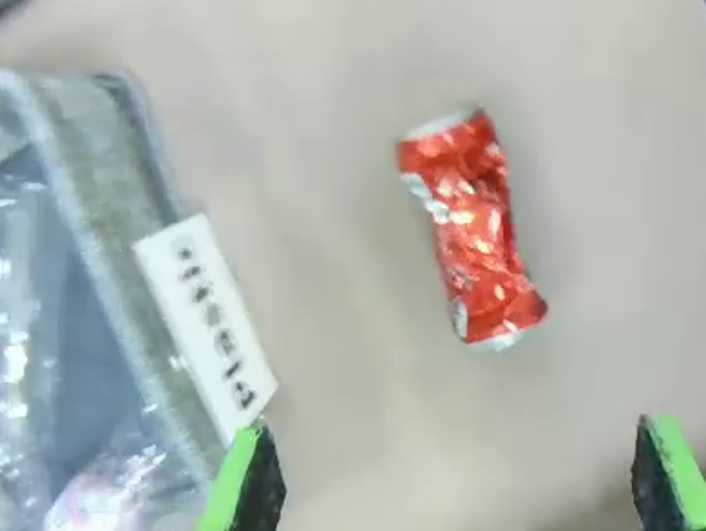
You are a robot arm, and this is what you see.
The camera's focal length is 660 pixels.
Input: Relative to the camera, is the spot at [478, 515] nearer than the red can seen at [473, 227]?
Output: No
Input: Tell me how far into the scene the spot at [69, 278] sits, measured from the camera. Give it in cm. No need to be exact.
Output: Around 36 centimeters.
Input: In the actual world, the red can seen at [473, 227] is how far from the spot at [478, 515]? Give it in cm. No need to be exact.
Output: approx 20 centimeters
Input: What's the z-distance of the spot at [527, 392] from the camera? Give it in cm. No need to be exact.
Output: Around 40 centimeters.
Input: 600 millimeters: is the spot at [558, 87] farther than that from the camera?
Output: No
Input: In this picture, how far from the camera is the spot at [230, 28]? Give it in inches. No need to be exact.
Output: It's roughly 14 inches from the lens.
